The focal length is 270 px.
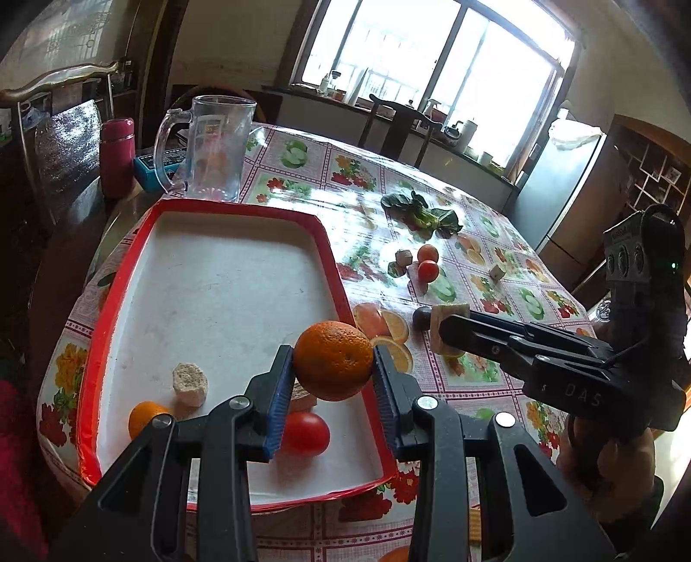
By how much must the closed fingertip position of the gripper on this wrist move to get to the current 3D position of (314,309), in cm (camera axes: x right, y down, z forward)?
(-1.7, -1.0, 13.1)

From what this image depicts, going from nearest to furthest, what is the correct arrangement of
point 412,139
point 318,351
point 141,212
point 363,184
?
point 318,351, point 141,212, point 363,184, point 412,139

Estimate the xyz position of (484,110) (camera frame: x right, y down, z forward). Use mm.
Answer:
(1084, -1237, 1363)

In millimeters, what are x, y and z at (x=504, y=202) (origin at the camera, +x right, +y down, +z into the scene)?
(1321, -628, 1664)

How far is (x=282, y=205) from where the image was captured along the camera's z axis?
39.2 cm

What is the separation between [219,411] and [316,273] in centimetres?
23.2

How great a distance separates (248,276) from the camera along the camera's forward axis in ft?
0.87

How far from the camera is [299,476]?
147 mm

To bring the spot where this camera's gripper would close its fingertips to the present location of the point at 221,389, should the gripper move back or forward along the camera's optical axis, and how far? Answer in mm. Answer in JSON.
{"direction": "forward", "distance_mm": 45}

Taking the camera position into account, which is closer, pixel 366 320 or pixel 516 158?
pixel 366 320

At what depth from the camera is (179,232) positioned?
0.27 meters

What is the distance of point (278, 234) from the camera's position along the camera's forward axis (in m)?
0.32

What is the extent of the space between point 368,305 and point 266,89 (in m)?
1.67

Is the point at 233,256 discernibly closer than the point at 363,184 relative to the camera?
Yes

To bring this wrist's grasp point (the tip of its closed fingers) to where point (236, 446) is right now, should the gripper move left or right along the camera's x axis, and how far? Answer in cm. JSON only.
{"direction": "left", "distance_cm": 2.6}

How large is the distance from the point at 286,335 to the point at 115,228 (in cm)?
26.3

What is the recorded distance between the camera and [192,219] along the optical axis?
285mm

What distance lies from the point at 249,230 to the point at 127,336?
190 millimetres

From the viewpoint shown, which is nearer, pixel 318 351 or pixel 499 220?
pixel 318 351

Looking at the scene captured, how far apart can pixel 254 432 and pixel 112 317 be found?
17.8cm

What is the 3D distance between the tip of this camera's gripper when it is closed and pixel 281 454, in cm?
9.3

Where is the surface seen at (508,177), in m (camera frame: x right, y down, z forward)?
(1.362, -0.816, 1.600)

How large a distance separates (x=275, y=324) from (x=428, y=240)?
337mm

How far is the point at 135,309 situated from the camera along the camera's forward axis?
0.19 m

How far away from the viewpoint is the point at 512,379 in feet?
0.91

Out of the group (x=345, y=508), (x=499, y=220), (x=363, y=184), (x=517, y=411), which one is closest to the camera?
(x=345, y=508)

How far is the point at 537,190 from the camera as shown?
4.421ft
